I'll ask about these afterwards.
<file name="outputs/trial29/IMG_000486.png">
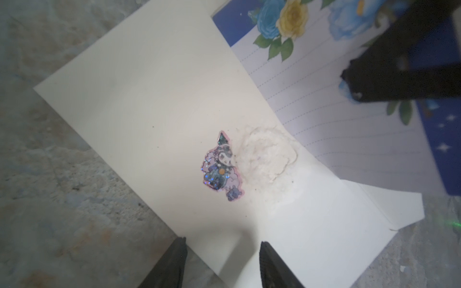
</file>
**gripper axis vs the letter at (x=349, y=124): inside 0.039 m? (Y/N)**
N

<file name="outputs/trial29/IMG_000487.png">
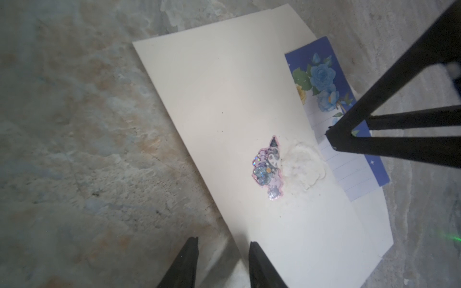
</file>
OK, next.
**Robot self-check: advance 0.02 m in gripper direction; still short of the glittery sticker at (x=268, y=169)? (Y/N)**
Y

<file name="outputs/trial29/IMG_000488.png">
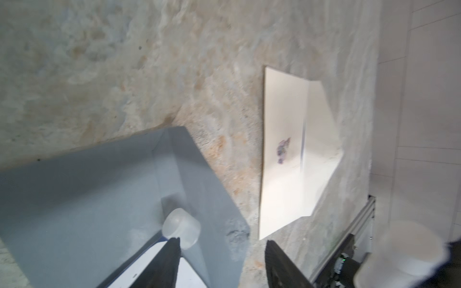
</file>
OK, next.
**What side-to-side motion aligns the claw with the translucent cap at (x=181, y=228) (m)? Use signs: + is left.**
+0.039

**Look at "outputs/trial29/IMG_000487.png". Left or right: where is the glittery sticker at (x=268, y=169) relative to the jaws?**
right

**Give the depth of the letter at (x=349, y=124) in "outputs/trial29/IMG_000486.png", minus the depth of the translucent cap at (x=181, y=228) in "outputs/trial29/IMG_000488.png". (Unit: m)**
-0.076

